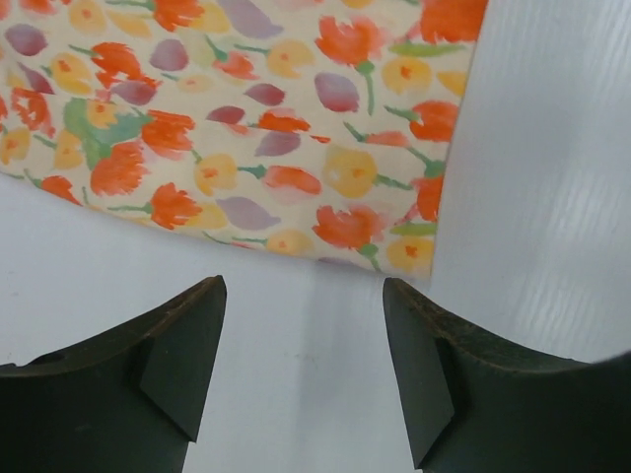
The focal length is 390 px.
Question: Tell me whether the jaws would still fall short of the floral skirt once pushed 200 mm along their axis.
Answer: No

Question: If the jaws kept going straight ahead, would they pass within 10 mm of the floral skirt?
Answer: No

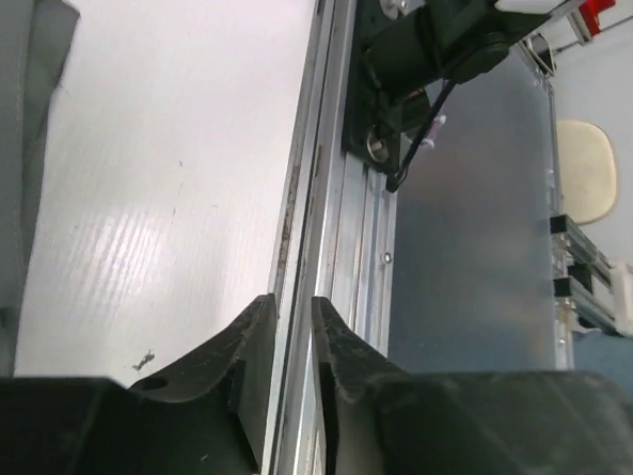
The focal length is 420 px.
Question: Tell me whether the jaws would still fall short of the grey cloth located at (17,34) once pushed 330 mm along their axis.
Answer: No

